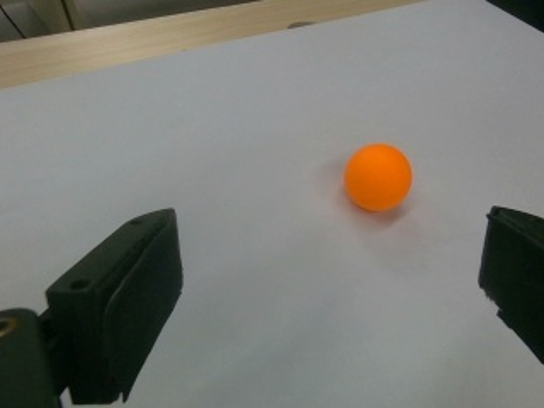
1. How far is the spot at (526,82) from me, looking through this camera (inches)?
13.3 in
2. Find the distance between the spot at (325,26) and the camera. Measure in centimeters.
36.1 cm
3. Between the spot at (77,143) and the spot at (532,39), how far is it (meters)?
0.473 m
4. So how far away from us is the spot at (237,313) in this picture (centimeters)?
17.6 cm
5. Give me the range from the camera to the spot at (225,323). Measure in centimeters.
17.2 cm
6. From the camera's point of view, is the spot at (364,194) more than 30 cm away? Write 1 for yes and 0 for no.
0
